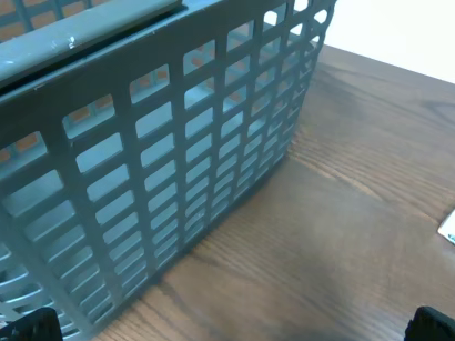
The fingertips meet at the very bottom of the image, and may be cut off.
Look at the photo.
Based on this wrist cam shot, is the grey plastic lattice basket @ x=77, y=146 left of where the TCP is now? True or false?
true
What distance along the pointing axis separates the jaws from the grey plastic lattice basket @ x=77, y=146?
88 millimeters
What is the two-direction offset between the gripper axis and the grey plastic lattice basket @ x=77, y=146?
70 millimeters left and 22 millimeters up
